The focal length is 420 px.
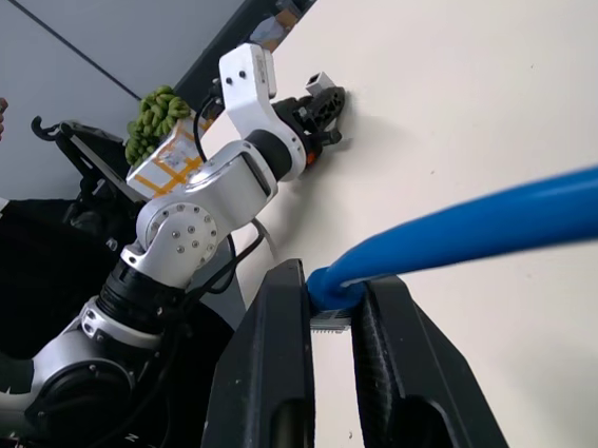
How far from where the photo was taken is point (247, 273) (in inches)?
14.55

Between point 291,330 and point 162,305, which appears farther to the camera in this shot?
point 162,305

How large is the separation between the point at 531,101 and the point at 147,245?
26.7 cm

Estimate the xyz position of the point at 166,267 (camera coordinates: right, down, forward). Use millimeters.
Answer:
(-99, 32, 304)

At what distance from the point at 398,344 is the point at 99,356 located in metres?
0.287

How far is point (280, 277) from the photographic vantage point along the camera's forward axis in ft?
0.270

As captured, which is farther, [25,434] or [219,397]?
[25,434]

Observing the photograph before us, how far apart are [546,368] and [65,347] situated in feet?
0.975

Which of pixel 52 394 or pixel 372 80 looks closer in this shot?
pixel 52 394

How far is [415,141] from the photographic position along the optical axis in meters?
0.308

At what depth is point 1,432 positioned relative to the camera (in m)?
0.277

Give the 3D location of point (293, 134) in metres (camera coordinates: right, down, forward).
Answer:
(-0.005, -0.076, 0.355)

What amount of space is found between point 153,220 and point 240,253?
4.29 inches

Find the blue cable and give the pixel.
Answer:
[477,229]

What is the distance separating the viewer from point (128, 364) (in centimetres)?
30.5

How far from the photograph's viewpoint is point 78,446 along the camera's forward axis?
300 millimetres

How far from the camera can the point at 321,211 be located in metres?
0.347

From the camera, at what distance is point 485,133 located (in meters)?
0.264
